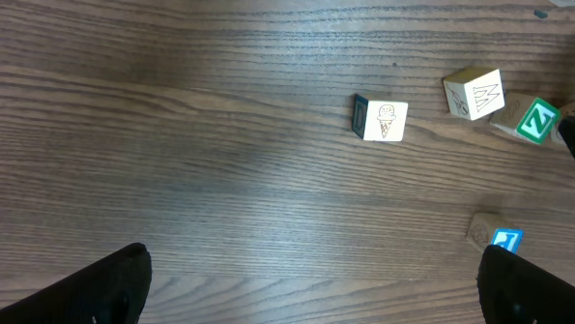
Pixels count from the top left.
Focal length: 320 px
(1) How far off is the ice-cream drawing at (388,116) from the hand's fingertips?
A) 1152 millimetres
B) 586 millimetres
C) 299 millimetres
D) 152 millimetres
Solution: D)
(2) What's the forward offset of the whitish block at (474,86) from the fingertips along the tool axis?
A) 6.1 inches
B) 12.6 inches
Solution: A)
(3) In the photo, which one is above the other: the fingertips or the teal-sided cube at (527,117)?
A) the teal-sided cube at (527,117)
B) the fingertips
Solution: A)
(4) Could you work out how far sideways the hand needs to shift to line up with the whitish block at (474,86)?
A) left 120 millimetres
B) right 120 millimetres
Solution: B)
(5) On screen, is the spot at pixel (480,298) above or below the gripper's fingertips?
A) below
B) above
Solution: A)
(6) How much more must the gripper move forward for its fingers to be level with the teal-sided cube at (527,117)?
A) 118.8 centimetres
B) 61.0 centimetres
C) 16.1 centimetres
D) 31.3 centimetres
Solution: C)
